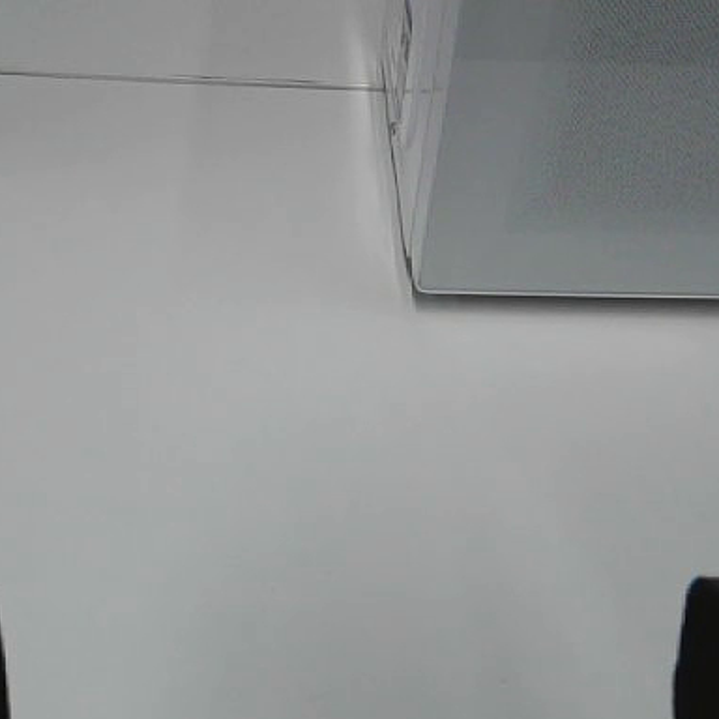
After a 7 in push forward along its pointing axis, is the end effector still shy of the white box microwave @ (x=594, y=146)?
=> Yes
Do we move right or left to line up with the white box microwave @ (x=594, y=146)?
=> Right
